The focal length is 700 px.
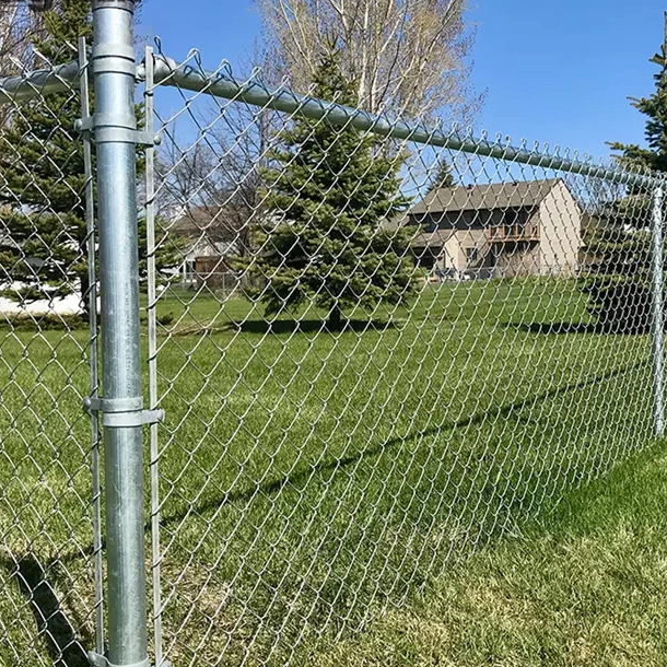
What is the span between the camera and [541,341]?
7.30m

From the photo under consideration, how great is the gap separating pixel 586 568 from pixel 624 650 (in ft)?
1.63

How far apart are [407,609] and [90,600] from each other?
3.55ft

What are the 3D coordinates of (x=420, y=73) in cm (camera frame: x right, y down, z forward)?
(218, -653, 1741)

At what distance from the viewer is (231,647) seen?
214cm

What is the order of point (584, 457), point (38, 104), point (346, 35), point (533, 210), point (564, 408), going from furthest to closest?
point (346, 35) > point (564, 408) > point (584, 457) > point (533, 210) > point (38, 104)

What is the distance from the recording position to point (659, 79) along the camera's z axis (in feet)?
38.2

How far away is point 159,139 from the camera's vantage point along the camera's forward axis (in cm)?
135

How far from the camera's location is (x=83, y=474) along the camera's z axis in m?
3.80

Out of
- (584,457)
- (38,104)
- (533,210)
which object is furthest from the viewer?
(584,457)

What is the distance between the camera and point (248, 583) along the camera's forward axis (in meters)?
2.54

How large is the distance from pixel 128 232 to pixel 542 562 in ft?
6.75

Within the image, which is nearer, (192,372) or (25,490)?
(25,490)

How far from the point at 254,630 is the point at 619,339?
5.11 m

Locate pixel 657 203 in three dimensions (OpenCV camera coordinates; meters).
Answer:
(1.83, -0.73, 3.94)

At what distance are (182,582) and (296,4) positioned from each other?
16.4 metres

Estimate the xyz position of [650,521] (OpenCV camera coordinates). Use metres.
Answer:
(1.34, 0.79, 2.98)

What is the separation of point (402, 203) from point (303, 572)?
5.13 ft

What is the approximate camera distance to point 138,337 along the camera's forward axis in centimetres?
130

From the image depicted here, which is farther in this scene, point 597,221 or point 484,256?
point 597,221

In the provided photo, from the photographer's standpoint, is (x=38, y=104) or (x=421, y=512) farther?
(x=421, y=512)

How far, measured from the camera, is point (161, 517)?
3147 millimetres

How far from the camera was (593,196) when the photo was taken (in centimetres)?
360
